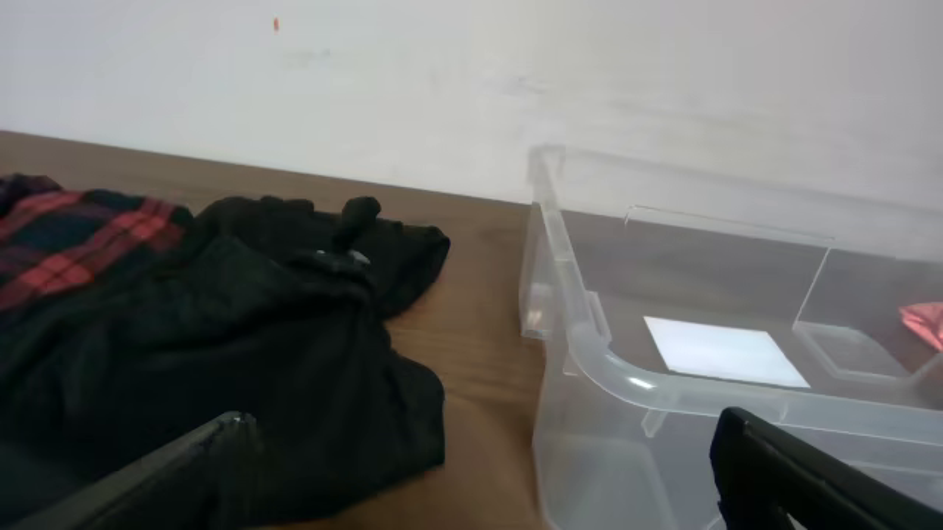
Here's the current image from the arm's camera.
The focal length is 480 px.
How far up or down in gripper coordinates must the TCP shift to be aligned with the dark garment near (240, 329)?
down: 77 millimeters

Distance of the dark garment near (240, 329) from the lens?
about 267 millimeters

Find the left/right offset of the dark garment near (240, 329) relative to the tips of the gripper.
left: 131 millimeters

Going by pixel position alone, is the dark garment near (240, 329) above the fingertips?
yes

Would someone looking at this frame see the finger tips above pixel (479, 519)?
yes

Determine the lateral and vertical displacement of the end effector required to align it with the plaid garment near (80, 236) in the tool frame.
left: 287 millimeters and down: 60 millimeters

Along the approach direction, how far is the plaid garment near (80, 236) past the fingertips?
about 248 millimeters

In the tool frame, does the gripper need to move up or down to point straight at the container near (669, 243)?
down

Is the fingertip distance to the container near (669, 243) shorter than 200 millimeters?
no

